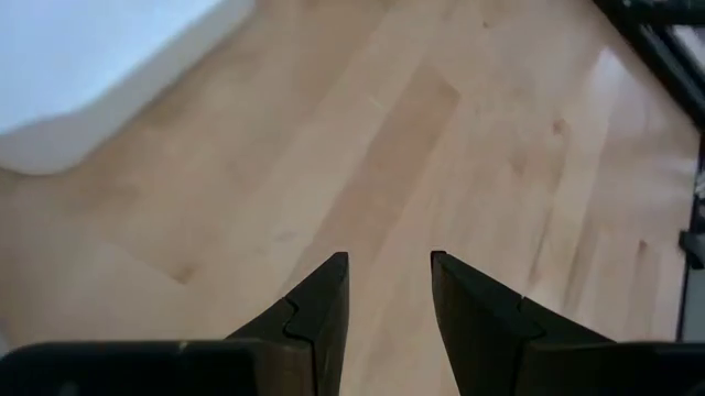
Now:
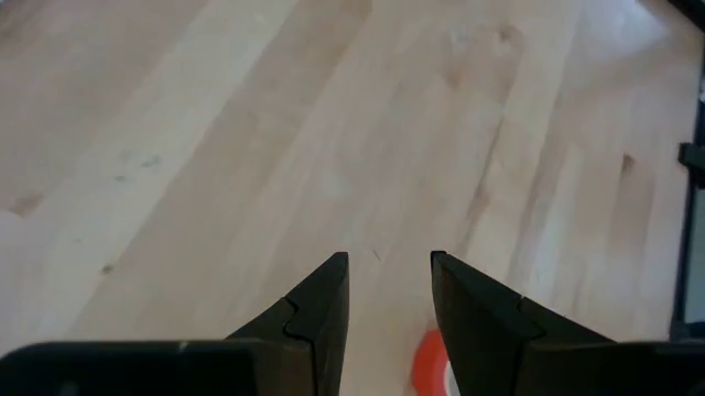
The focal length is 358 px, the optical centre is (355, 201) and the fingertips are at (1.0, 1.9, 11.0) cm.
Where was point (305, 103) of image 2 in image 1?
[408, 183]
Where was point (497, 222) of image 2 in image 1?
[547, 296]
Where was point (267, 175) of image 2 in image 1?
[377, 249]
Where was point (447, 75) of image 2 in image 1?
[514, 164]
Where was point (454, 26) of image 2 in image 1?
[521, 119]
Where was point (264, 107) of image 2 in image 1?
[377, 187]
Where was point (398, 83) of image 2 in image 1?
[477, 169]
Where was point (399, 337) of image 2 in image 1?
out of view
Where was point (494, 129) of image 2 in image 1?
[546, 214]
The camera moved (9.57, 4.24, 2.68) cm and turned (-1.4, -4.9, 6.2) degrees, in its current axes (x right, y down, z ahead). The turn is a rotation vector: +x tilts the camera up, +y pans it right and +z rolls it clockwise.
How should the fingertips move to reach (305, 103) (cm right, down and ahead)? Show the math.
In image 1: (408, 183)
Lens distortion: small
Corrected for the turn = (408, 183) rotated by (1.4, 4.9, -6.2) degrees = (437, 166)
Parallax in x = 437 - 305 = 132 px
Pixels from centre = 437 - 355 = 82 px
Depth = (focal length * move right - pixels from centre * move ahead) / parallax = (358 * 9.57 - 82 * 2.68) / 132 = (3426.06 - 219.76) / 132 = 3206.3 / 132 = 24.3 cm
Right of the camera = (x - centre x) * depth / focal length = (305 - 355) * 24.3 / 358 = -3.4 cm
Down from the camera = (y - centre y) * depth / focal length = (103 - 201) * 24.3 / 358 = -6.7 cm
Offset = (right, down, depth) - fingertips = (-3.4, -6.7, 24.3) - (1.0, 1.9, 11.0) = (-4.4, -8.6, 13.3) cm
Would the fingertips close on that exact spot? no
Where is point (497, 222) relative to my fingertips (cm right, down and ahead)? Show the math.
In image 1: (547, 296)
Lens distortion: small
Corrected for the turn = (547, 296) rotated by (1.4, 4.9, -6.2) degrees = (596, 268)
Parallax in x = 596 - 497 = 99 px
Pixels from centre = 596 - 355 = 241 px
Depth = (focal length * move right - pixels from centre * move ahead) / parallax = (358 * 9.57 - 241 * 2.68) / 99 = (3426.06 - 645.88) / 99 = 2780.18 / 99 = 28.1 cm
Right of the camera = (x - centre x) * depth / focal length = (497 - 355) * 28.1 / 358 = 11.1 cm
Down from the camera = (y - centre y) * depth / focal length = (222 - 201) * 28.1 / 358 = 1.6 cm
Offset = (right, down, depth) - fingertips = (11.1, 1.6, 28.1) - (1.0, 1.9, 11.0) = (10.1, -0.3, 17.1) cm
Would the fingertips close on that exact spot? no
